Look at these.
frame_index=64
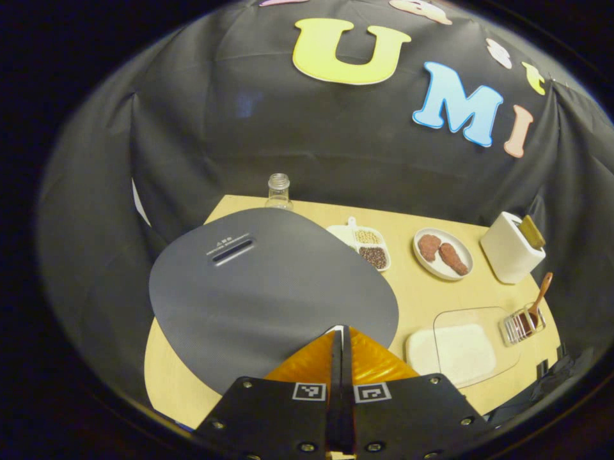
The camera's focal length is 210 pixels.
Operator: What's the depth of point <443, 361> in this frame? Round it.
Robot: Roughly 26 cm.
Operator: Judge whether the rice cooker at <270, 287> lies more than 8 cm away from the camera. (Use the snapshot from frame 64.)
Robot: Yes.
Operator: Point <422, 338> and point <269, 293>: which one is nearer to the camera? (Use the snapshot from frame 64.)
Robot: Point <269, 293>.
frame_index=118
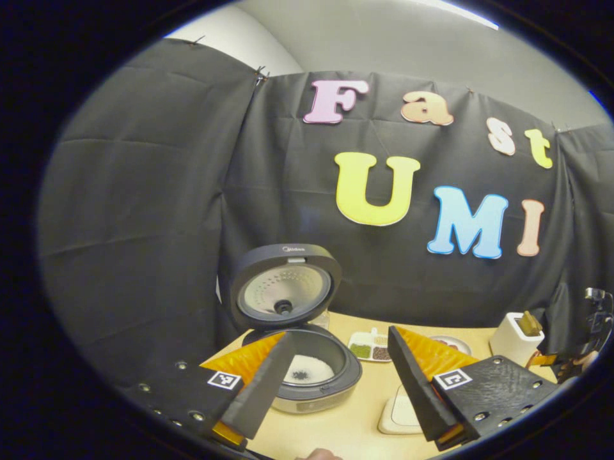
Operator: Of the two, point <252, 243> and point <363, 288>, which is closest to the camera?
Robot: Point <363, 288>.
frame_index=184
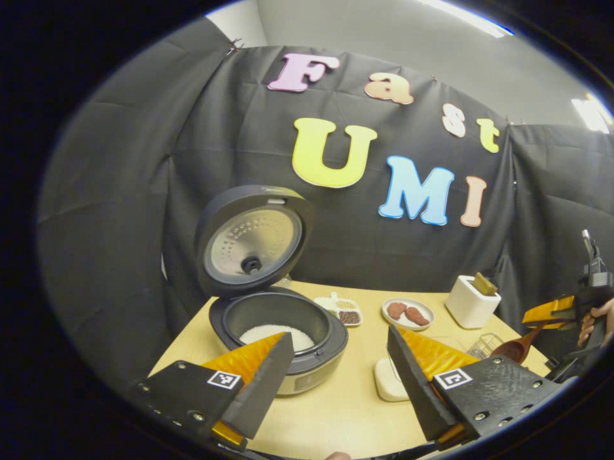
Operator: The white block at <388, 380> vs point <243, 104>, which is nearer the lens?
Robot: The white block at <388, 380>.
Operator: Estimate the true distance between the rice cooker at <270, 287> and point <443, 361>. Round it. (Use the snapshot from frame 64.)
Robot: Roughly 39 cm.
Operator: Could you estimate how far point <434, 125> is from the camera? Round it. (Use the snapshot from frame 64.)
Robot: Roughly 49 cm.
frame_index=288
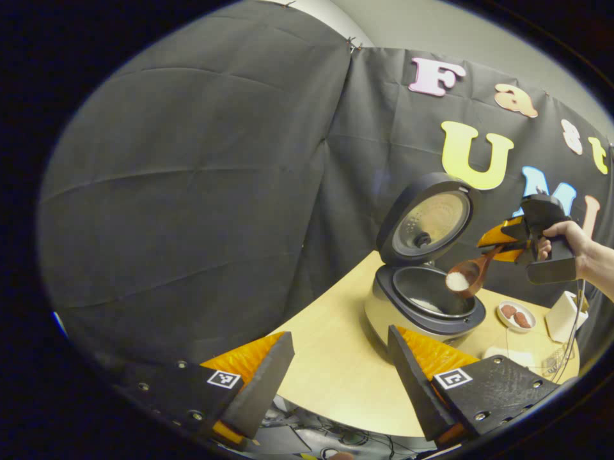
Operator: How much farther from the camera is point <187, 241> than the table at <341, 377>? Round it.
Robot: Roughly 31 cm.
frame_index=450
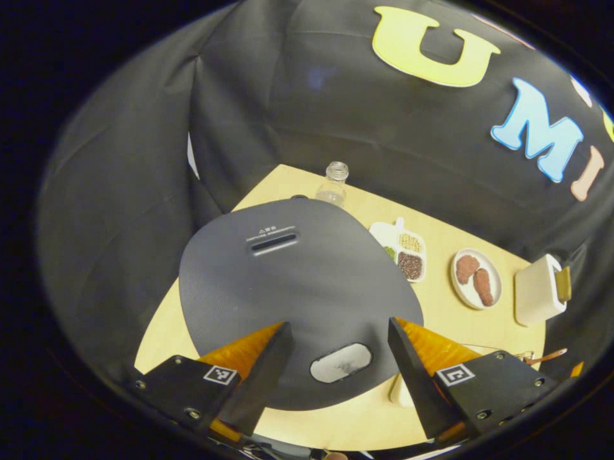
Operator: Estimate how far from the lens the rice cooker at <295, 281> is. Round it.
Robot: Roughly 20 cm.
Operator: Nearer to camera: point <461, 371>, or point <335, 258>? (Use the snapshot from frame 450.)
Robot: Point <461, 371>.
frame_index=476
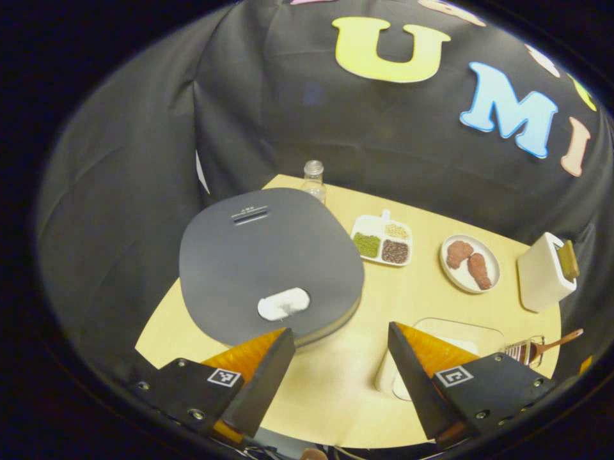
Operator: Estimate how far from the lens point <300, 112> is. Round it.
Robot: Roughly 58 cm.
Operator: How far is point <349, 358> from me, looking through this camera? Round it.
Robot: Roughly 31 cm.
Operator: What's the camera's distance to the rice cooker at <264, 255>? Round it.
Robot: Roughly 27 cm.
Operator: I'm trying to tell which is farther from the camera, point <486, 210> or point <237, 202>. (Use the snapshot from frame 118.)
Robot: Point <237, 202>.
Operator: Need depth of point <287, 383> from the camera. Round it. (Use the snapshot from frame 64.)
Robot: Roughly 7 cm.
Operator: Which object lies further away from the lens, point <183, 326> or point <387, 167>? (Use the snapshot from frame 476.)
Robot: Point <387, 167>.
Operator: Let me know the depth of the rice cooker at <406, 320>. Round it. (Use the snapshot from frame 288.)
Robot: Roughly 31 cm.
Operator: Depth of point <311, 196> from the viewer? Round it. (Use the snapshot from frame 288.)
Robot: Roughly 97 cm.
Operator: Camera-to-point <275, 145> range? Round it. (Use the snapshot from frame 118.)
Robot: Roughly 93 cm.
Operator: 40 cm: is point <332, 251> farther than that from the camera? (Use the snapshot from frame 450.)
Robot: No.
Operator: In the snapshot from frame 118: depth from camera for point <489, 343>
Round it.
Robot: Roughly 45 cm.
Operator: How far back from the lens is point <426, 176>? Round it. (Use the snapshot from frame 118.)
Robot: Roughly 71 cm.
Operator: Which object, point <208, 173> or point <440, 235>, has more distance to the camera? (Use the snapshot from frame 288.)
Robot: Point <208, 173>.
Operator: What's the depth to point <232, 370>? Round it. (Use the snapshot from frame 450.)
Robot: Roughly 8 cm.
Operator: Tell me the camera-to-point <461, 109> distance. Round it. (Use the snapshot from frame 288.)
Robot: Roughly 58 cm.
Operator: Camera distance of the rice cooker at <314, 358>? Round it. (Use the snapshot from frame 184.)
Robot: Roughly 28 cm.
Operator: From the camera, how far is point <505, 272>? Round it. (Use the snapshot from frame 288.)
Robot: Roughly 60 cm.
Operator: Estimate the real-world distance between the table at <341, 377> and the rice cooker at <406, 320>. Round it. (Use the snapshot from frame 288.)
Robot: Roughly 19 cm.
